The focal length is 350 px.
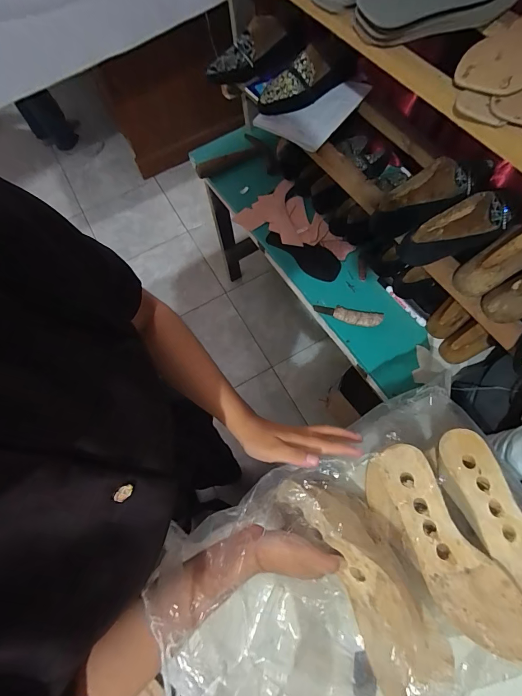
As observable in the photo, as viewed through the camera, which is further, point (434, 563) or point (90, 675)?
point (434, 563)

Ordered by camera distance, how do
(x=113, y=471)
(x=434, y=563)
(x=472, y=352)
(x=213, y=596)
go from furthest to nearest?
(x=472, y=352) > (x=434, y=563) > (x=213, y=596) > (x=113, y=471)

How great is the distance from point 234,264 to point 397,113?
805 millimetres

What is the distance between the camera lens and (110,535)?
248mm

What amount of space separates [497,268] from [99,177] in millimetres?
1872

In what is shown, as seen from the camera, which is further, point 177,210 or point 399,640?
point 177,210

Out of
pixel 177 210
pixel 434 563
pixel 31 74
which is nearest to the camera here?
pixel 434 563

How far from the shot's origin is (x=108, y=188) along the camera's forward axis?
69.51 inches

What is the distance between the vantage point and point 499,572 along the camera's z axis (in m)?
0.39

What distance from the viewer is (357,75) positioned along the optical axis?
0.74 metres

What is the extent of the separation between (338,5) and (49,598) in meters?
0.67

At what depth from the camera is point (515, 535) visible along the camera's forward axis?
41.8 cm

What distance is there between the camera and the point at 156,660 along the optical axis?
1.029 feet

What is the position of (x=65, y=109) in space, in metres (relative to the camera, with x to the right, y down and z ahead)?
(-0.964, -1.176, 1.743)

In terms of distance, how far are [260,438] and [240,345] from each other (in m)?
1.06

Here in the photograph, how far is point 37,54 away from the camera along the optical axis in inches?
37.08

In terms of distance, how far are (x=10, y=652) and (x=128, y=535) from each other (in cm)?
8.3

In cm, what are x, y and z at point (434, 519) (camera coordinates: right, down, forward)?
(20.3, 20.1, 41.3)

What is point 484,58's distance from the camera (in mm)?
392

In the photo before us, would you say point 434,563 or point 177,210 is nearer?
point 434,563

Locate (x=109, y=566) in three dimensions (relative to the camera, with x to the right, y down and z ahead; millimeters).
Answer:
(-106, 153, 248)

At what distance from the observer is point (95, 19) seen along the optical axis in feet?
2.91

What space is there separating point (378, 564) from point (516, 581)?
0.16m
